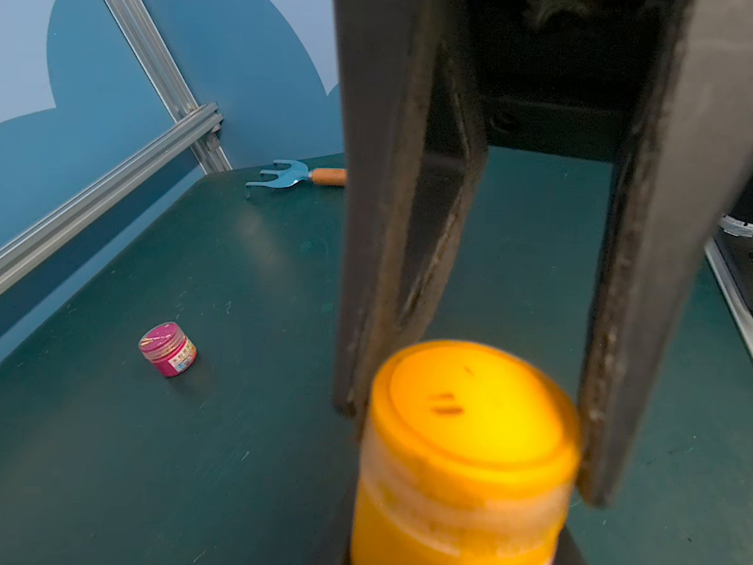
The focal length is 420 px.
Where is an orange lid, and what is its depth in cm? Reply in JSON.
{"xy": [472, 410], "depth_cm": 6.5}
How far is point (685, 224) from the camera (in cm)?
6.0
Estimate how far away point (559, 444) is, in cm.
6.3
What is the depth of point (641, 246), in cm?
6.2
